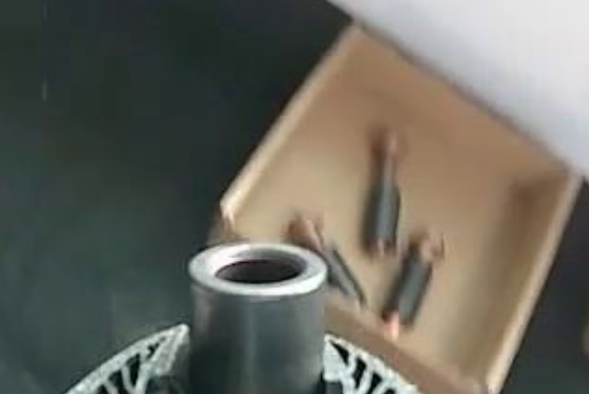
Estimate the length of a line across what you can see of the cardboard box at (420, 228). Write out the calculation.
Actual span ≈ 16.6 cm
Endpoints: (274, 126), (532, 307)
Apparent span = sqrt((532 - 274)^2 + (307 - 126)^2) = 315 px
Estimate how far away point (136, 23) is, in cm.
51.1
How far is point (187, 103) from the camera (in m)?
0.493
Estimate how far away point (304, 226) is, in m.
0.460
